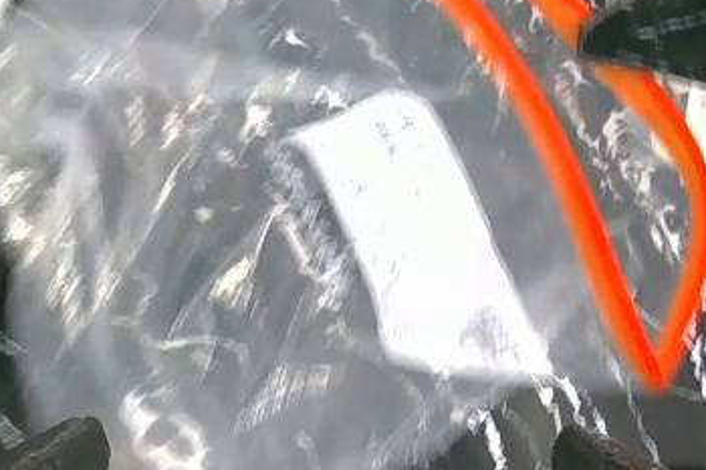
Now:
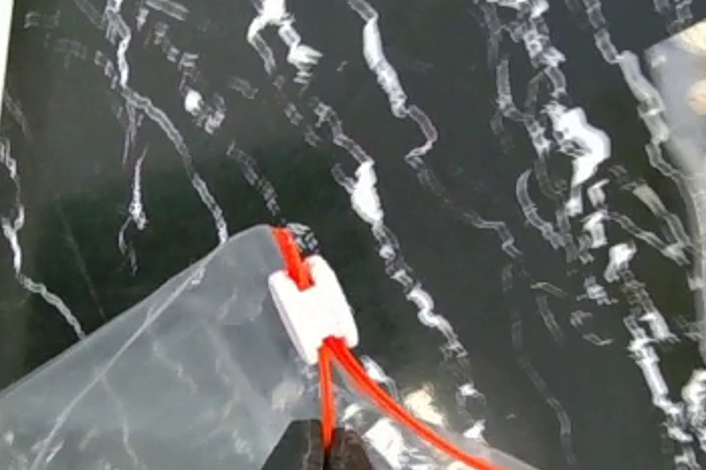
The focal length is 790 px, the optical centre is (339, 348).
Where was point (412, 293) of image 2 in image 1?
[360, 34]
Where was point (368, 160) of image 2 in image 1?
out of view
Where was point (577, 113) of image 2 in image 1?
out of view
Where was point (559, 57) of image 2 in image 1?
out of view
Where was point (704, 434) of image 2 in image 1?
[621, 164]
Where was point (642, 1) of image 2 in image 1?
out of view
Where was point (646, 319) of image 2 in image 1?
[564, 67]
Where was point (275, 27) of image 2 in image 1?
out of view
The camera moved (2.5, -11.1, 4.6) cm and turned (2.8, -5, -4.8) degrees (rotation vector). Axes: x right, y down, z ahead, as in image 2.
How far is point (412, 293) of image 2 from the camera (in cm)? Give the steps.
Same point in image 1: (360, 34)
Lens distortion: small
Without the rotation = (360, 34) rotated by (-2.8, 5, 4.8) degrees = (453, 81)
Disparity in y = 81 - 293 = -212 px
Pixels from centre = 81 - 348 = -267 px
Depth = (focal length * move down - pixels from centre * move ahead) / disparity = (790 * (-11.1) - (-267) * 4.6) / (-212) = (-8769 - (-1228.2)) / (-212) = -7540.8 / (-212) = 35.6 cm
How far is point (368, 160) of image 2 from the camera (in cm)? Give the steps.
Same point in image 1: out of view, so can't triangulate
Depth by eye ≈ 35.6 cm
